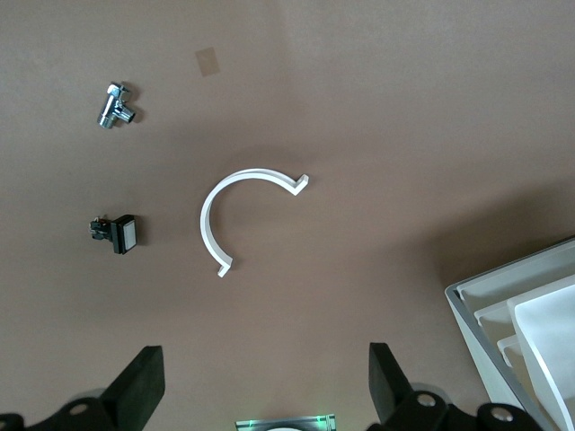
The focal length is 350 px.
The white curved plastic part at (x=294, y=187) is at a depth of 469 millimeters.
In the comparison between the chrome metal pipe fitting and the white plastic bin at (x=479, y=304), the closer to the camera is the chrome metal pipe fitting.
